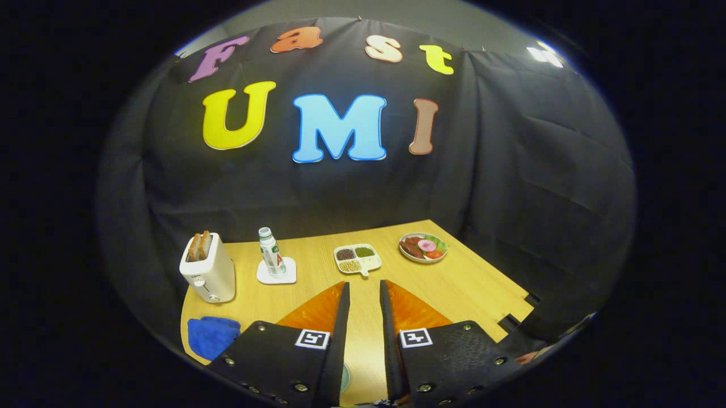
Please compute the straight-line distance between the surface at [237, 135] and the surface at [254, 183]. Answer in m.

approximately 0.227 metres

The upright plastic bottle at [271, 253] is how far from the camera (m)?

approximately 0.486 metres

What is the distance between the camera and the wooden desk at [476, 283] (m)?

approximately 0.531 metres

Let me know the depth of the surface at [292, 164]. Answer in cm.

approximately 63.8 centimetres

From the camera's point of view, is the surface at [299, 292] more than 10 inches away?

yes

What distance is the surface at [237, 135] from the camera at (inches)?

approximately 19.4 inches

